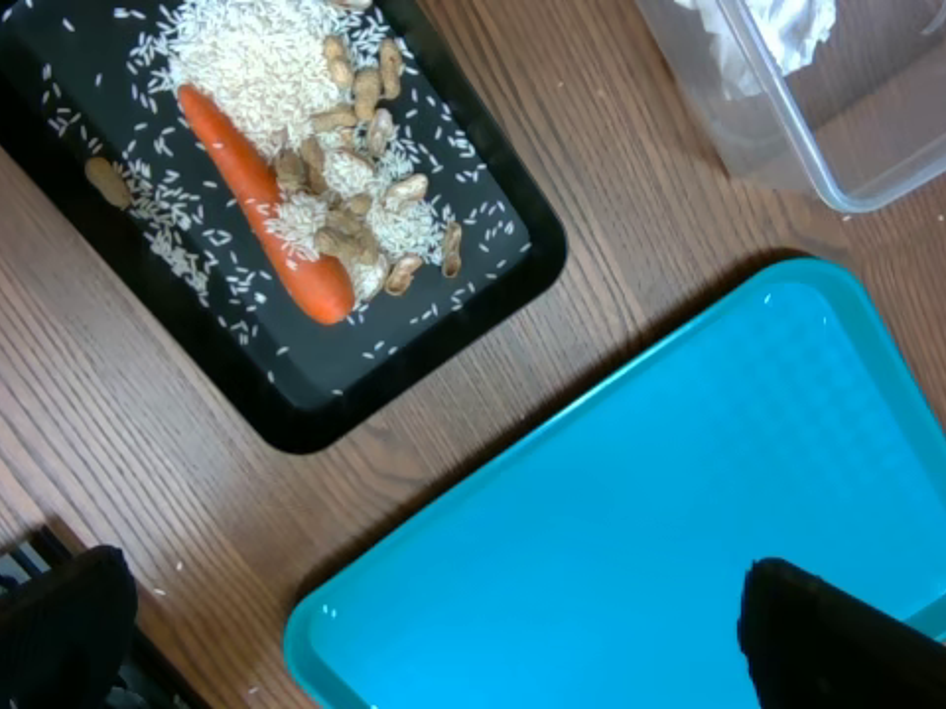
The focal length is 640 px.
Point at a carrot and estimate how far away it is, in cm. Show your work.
Location: (316, 282)
Opposite edges: (178, 96), (344, 316)
Span in the image = √((344 - 178)² + (316 - 96)²) = 276 px
Real span ≈ 13.4 cm
Distance from the camera = focal length × real span / span in the image = 640 × 13.4 / 276 = 31.1 cm
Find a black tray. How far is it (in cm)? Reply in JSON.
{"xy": [304, 392], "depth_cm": 36.6}
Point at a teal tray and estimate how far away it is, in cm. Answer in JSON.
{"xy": [755, 450], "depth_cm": 39.9}
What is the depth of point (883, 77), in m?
0.35
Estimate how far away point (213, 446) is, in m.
0.37
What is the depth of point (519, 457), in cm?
38.5
